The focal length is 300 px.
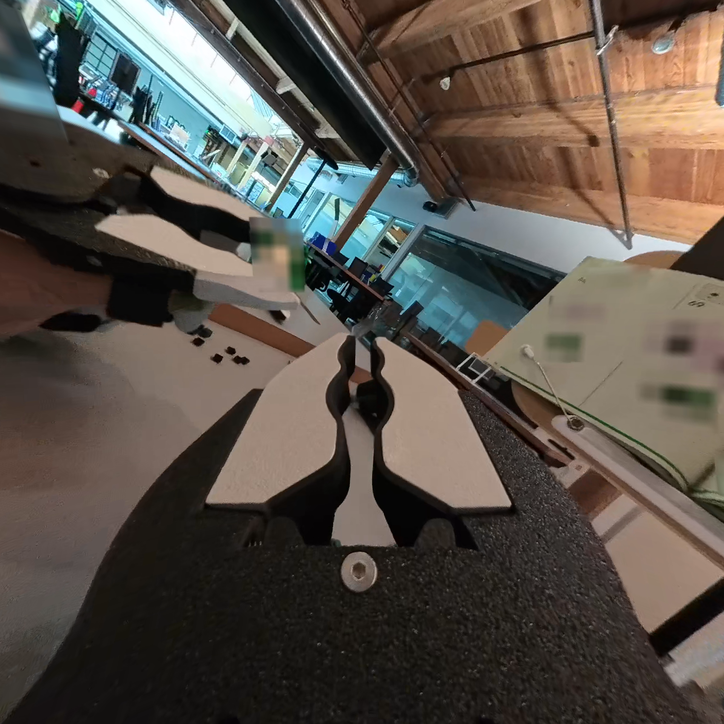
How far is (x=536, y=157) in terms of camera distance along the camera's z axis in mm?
3950

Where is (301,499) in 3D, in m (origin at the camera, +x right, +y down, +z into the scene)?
(-0.013, 0.030, 0.065)

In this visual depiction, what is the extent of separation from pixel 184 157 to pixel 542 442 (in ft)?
12.234

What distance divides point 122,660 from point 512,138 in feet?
14.789

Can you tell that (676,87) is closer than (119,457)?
No

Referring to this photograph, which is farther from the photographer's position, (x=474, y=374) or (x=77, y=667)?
(x=474, y=374)

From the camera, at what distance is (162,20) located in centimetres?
454.9

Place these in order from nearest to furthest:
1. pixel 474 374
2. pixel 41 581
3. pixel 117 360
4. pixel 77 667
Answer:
pixel 77 667, pixel 41 581, pixel 117 360, pixel 474 374

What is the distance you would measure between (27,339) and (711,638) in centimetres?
397.5

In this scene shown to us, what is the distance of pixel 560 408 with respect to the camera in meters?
0.285

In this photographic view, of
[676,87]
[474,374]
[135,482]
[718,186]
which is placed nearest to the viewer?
[135,482]

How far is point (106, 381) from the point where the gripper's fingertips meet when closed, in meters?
0.180

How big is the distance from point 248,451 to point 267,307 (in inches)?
4.31

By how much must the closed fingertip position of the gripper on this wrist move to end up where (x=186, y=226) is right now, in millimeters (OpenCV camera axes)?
(-103, -70, 34)

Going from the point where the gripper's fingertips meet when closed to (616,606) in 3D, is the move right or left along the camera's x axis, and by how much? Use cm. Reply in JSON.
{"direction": "right", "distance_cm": 4.1}

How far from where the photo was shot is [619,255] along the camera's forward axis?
3.424 metres

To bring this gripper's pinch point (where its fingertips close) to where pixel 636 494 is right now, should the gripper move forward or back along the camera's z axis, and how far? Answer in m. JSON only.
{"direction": "forward", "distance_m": 0.096}

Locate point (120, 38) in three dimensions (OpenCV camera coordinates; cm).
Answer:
(-344.5, -461.7, 433.3)

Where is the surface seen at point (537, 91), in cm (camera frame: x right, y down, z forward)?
(182.2, -281.2, 315.3)

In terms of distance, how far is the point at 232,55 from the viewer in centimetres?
482.8

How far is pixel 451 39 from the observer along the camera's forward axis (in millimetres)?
3298

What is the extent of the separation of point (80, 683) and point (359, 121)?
231.80 inches

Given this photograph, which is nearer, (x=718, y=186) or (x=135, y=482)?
(x=135, y=482)

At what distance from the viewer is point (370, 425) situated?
1.429ft

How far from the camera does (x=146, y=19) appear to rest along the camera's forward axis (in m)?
4.470

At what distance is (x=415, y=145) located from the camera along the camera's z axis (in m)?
4.889
